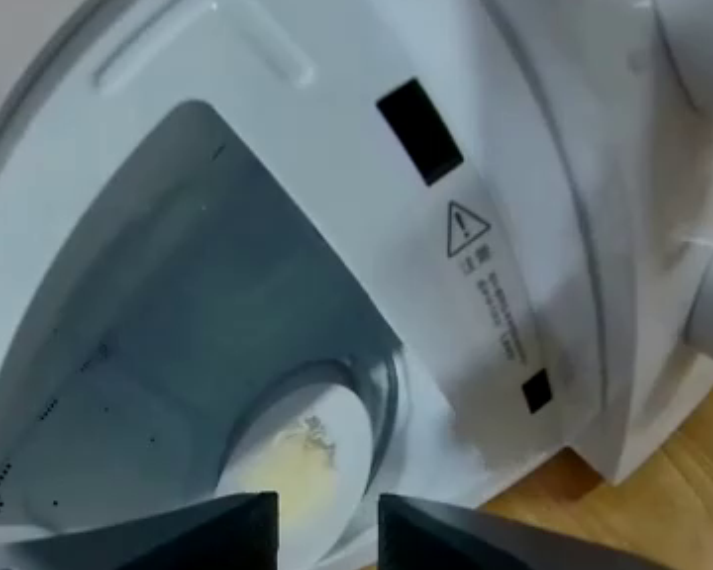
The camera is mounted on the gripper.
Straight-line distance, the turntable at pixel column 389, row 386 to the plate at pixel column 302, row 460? 0.079 m.
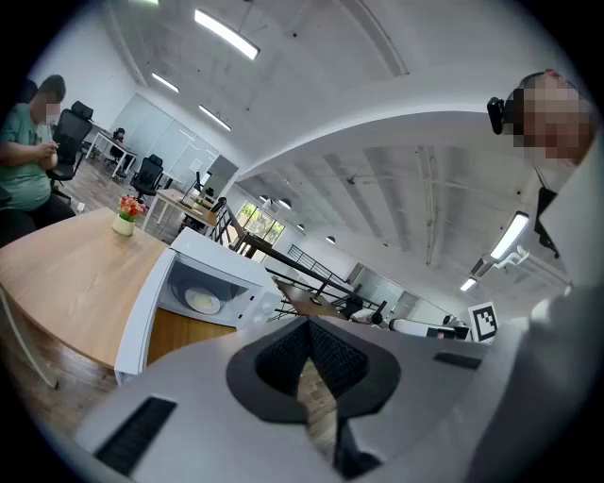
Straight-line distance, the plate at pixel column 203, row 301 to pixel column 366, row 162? 3.428 m.
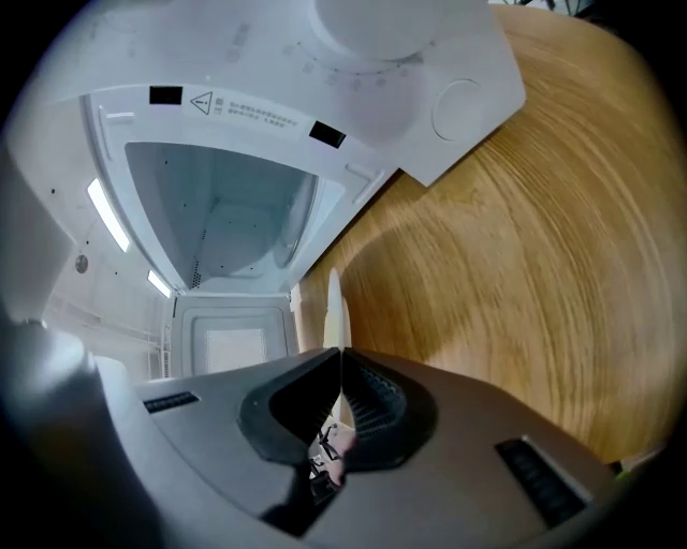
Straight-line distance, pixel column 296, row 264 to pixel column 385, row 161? 0.182 m.
